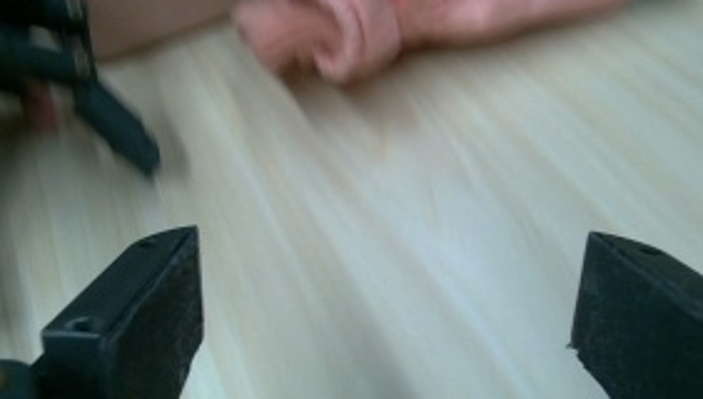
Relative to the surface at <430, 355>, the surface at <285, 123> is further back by 7 cm.
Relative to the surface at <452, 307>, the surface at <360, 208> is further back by 3 cm.
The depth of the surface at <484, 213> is 20 cm.
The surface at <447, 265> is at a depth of 19 cm.
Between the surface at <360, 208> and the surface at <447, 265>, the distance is 4 cm.
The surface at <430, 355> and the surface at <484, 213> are 6 cm apart.
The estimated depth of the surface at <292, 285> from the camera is 19 cm.
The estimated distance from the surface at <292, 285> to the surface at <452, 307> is 6 cm.
